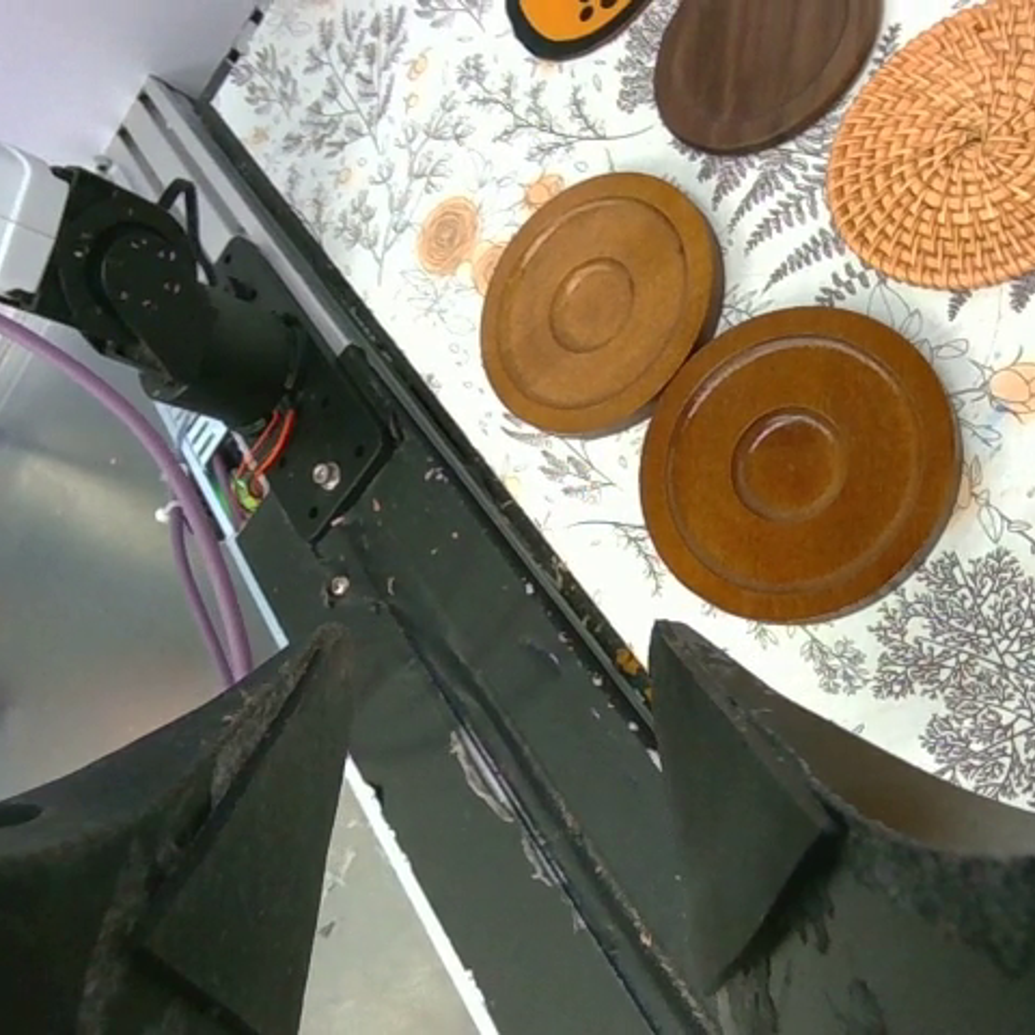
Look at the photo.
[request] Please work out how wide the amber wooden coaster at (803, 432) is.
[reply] 107 millimeters.
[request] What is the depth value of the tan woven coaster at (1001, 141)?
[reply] 294 millimeters.
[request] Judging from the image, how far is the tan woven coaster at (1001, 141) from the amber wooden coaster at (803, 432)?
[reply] 109 millimeters.
